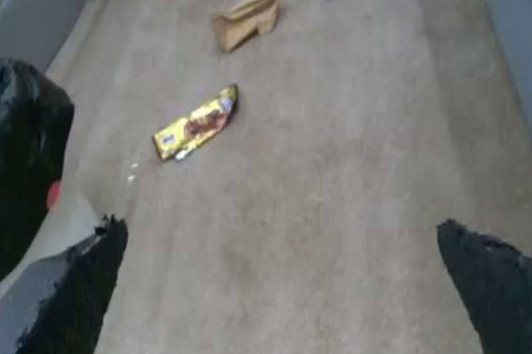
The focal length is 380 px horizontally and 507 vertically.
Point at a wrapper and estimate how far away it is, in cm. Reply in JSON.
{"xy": [196, 122], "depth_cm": 81.2}
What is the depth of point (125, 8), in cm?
126.2
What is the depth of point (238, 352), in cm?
54.4
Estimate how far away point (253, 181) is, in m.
0.696
